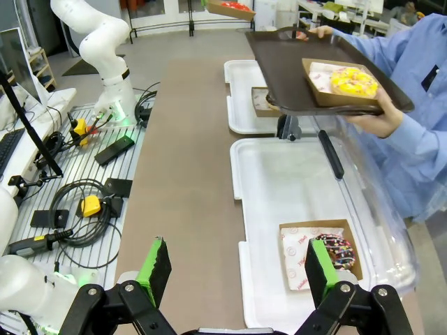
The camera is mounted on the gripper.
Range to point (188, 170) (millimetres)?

Around 600 millimetres.

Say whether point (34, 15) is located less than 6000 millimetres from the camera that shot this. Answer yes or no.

yes

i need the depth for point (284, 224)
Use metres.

Estimated at 0.472 metres.

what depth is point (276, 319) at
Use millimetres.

Approximately 366 millimetres.

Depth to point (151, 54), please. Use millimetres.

3100 millimetres from the camera.

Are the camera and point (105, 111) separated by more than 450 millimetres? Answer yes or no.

yes

